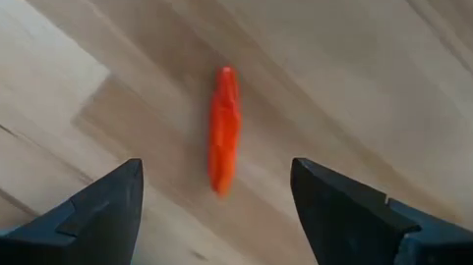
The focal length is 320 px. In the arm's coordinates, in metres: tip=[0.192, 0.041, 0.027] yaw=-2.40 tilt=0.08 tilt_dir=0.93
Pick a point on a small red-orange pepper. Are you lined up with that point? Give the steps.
Small red-orange pepper: at (222, 130)
Going straight down, the gripper lands at: (224, 135)
Offset right in the picture ≈ -0.001 m
Offset up in the picture ≈ 0.002 m
Picture right, in the arm's axes = (cos(yaw), sin(yaw)) = (cos(-2.40), sin(-2.40)) = (-0.737, -0.675)
Picture up, in the arm's axes = (-sin(yaw), cos(yaw)) = (0.675, -0.737)
Move = offset right · picture right + offset up · picture up = -0.001 · (-0.737, -0.675) + 0.002 · (0.675, -0.737) = (0.002, -0.001) m
Goal = tip + move = (0.192, 0.041) + (0.002, -0.001) = (0.194, 0.040) m
Length of the move = √(0.002² + (-0.001)²) = 0.002 m
Lined up (within 0.02 m)? 0.002 < 0.02, so yes
